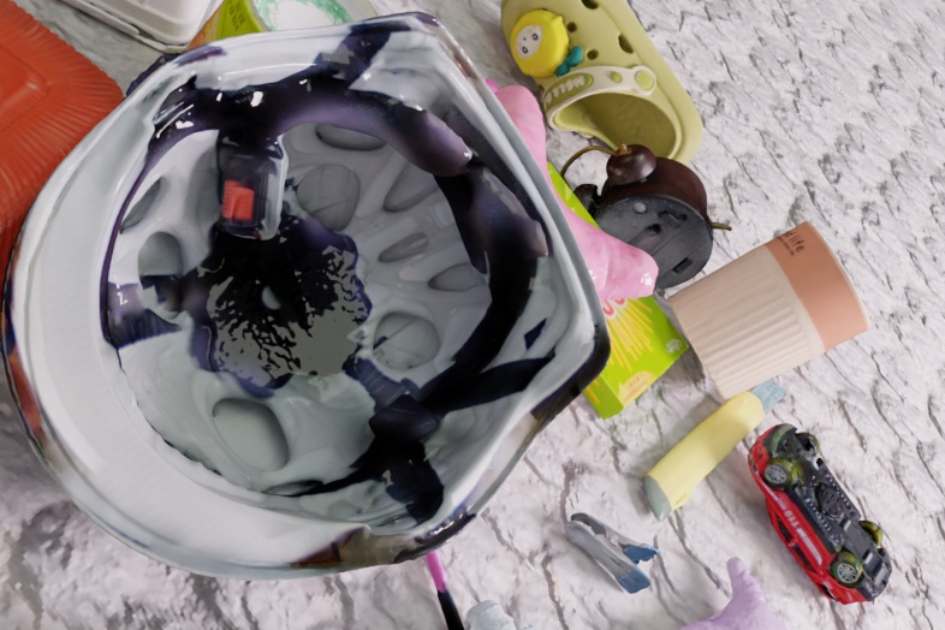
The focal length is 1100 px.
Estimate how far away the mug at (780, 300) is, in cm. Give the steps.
Opposite edges: (693, 350), (844, 270)
Real size ~ 11.5 cm
Apparent size = sqrt((844 - 693)**2 + (350 - 270)**2) = 171 px
Depth = focal length * real size / apparent size = 1100 * 11.5 / 171 = 74.0 cm
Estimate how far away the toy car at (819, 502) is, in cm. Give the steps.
Opposite edges: (759, 435), (876, 597)
Real size ~ 12.9 cm
Apparent size = sqrt((876 - 759)**2 + (597 - 435)**2) = 200 px
Depth = focal length * real size / apparent size = 1100 * 12.9 / 200 = 71.0 cm
